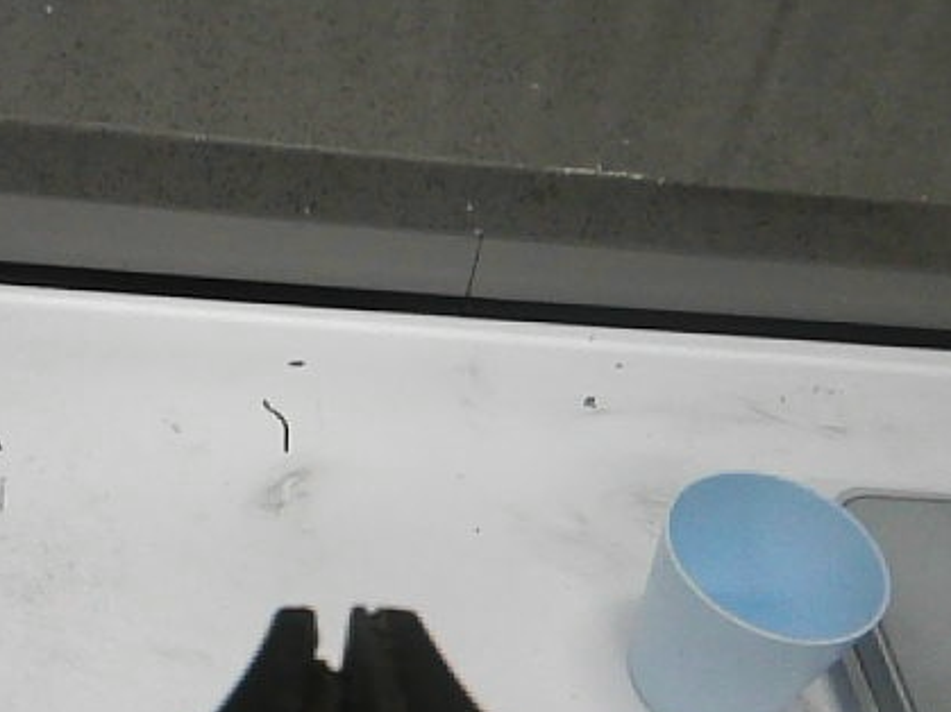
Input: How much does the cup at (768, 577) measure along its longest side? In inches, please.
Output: 4.0 in
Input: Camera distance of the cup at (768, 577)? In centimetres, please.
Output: 43.4 cm
